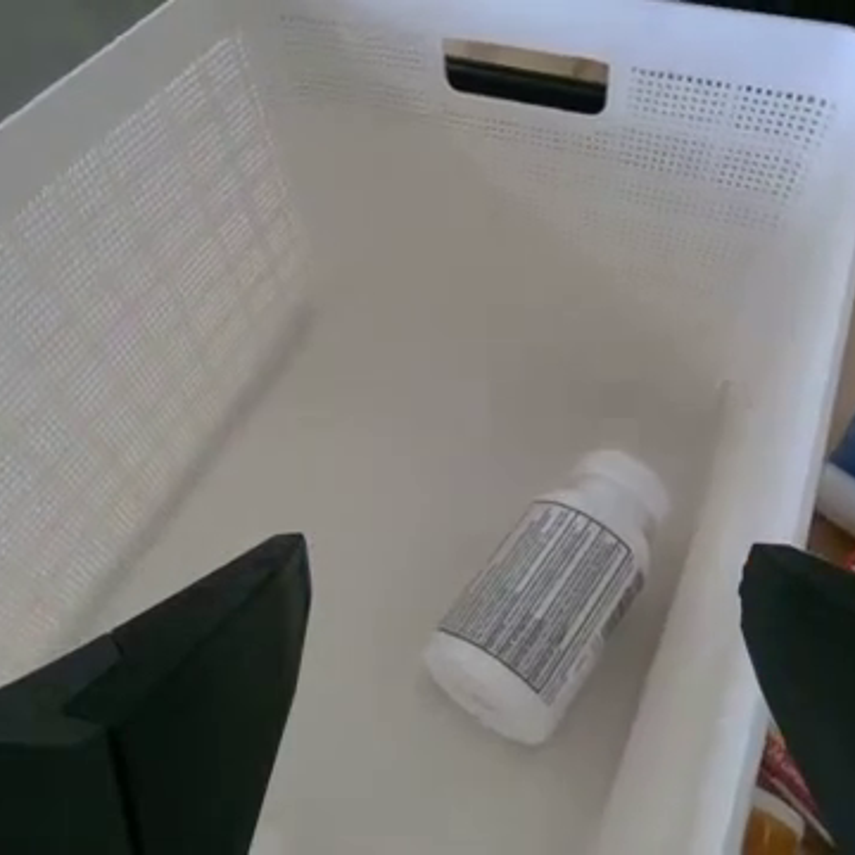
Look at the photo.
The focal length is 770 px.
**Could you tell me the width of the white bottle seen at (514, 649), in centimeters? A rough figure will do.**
roughly 6 cm

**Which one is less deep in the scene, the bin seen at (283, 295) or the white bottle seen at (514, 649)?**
Should be the white bottle.

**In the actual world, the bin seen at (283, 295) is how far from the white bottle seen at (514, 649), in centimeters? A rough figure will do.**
Approximately 27 cm.

